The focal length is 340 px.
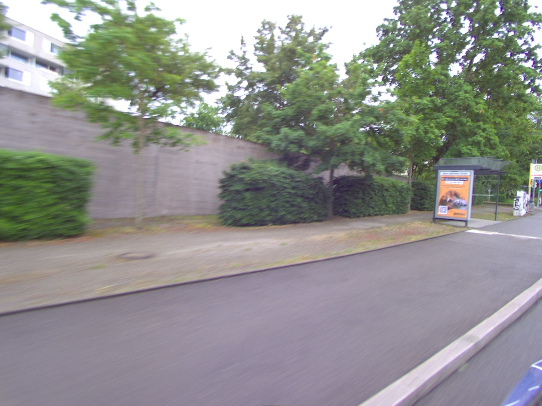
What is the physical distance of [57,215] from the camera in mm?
7320

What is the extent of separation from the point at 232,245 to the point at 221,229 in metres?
2.44

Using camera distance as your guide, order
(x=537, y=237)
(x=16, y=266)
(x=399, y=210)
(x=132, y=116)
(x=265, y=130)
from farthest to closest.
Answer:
(x=399, y=210)
(x=265, y=130)
(x=537, y=237)
(x=132, y=116)
(x=16, y=266)

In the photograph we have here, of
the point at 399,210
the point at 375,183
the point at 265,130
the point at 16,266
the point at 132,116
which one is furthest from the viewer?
the point at 399,210

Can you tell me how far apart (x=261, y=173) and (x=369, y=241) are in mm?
3850

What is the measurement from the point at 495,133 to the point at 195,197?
19.3 m

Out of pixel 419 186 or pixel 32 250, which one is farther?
pixel 419 186

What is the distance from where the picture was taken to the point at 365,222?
13173 mm

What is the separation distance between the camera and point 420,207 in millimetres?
20061

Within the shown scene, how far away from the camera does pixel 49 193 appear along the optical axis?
714 cm

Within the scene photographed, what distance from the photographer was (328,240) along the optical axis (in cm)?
894

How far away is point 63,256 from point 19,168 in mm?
2275

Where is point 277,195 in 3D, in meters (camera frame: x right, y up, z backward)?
(0.24, 0.24, -11.18)

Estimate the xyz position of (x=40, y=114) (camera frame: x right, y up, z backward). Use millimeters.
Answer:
(-6905, 2557, -10077)

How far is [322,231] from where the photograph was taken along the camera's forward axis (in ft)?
34.3

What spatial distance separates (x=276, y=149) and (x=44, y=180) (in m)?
7.95

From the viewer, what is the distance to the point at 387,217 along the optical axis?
15.5 m

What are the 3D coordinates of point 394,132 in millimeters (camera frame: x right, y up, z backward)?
(4672, 2579, -12670)

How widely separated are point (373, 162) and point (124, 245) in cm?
855

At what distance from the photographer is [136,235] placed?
27.3 ft

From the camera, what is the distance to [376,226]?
12.2 m

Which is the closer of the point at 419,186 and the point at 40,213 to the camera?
the point at 40,213

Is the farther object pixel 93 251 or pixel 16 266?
pixel 93 251
